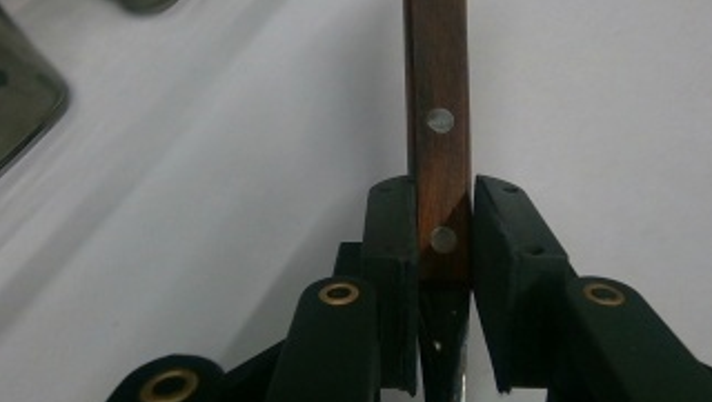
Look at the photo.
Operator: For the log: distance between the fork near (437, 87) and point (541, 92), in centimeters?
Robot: About 6.8 centimeters
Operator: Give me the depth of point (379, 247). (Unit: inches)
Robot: About 3.1 inches
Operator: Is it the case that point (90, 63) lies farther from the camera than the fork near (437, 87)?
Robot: Yes
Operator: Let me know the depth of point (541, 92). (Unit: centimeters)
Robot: About 14.6 centimeters
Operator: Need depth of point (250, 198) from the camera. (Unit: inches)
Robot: About 5.3 inches
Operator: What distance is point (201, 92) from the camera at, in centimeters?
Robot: About 14.7 centimeters
